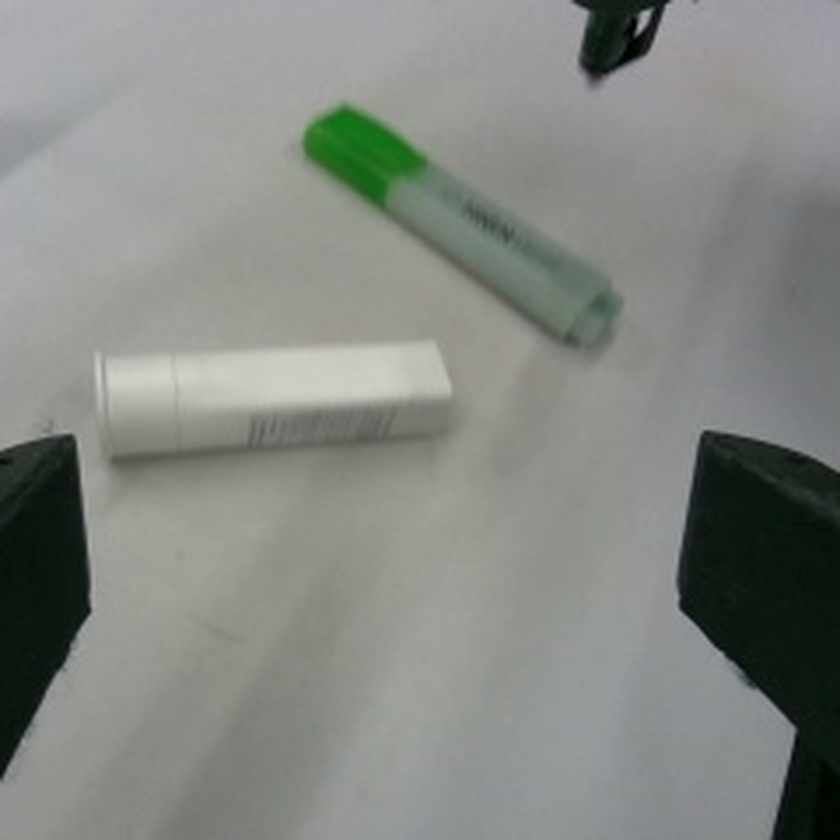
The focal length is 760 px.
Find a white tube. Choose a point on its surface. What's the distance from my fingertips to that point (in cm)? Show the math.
Where the fingertips would meet: pixel (390, 470), depth ≈ 11.4 cm
White tube: pixel (274, 393), depth ≈ 18.6 cm
Forward = object depth - fingertip depth = 18.6 - 11.4 = 7.2 cm
Right of the fingertips ≈ -2.2 cm
Down from the fingertips ≈ -1.4 cm
Straight-line distance = √(forward² + right² + down²) = √(7.2² + (-2.2)² + (-1.4)²) = 7.7 cm
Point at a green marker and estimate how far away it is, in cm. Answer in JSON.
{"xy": [460, 229], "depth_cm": 24.3}
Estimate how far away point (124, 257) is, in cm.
23.4
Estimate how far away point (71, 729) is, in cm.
15.8
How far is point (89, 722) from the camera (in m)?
0.16
